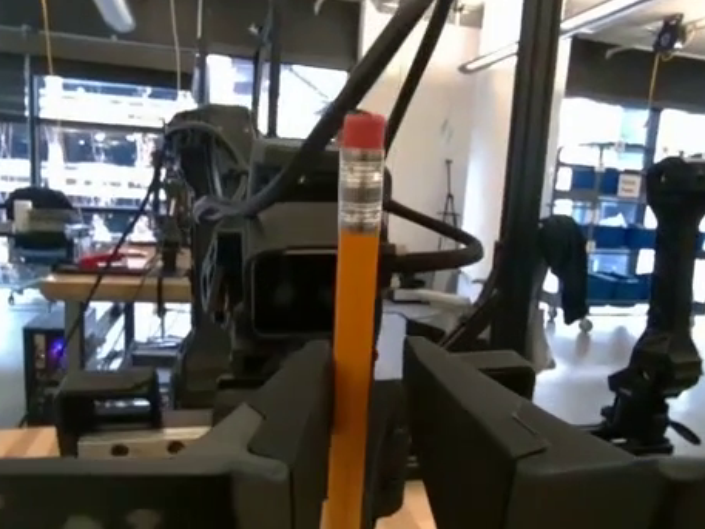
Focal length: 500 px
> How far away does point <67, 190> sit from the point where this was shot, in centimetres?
About 366.3 cm.
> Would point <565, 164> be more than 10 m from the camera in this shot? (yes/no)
No.
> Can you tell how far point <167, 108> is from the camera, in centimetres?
About 383.4 cm.
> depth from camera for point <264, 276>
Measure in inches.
About 7.3 in.
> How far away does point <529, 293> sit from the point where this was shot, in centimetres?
About 60.7 cm.
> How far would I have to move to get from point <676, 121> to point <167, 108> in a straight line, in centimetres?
About 490.6 cm.
